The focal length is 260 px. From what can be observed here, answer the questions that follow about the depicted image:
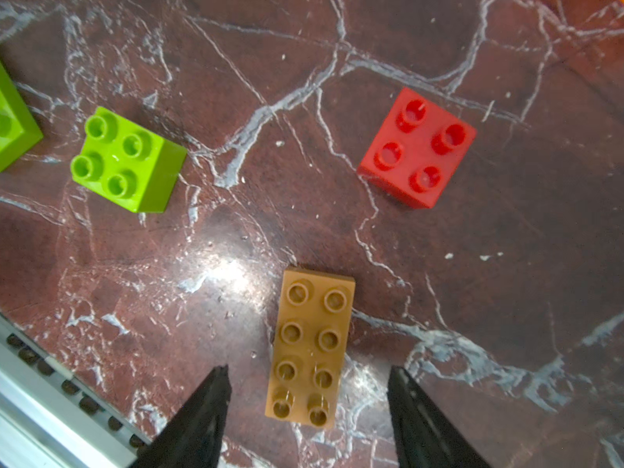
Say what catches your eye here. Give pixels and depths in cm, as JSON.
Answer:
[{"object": "long tan lego brick", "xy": [314, 344], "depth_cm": 11.5}, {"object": "red square brick", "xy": [417, 147], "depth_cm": 9.9}, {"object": "lime square brick", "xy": [124, 160], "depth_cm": 10.6}, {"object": "aluminium rail", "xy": [19, 365], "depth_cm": 14.1}]

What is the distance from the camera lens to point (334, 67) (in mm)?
117

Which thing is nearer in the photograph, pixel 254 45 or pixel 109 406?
pixel 254 45

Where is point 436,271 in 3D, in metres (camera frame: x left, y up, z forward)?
(-0.057, -0.016, 0.121)

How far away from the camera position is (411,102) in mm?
96

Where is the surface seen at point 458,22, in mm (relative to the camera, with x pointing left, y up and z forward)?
(-63, 85, 113)

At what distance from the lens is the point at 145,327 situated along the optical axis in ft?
0.431

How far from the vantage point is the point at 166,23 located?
12.1 centimetres

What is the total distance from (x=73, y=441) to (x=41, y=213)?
0.366 ft

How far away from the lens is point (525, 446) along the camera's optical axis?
4.88 inches

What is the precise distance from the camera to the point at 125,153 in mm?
101

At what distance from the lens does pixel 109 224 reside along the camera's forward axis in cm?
12.9

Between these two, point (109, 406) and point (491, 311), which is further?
point (109, 406)

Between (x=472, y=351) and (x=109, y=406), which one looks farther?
(x=109, y=406)

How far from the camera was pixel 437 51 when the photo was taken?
11.4 cm

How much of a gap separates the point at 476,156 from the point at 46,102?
8.14 inches

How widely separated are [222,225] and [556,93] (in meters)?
0.156
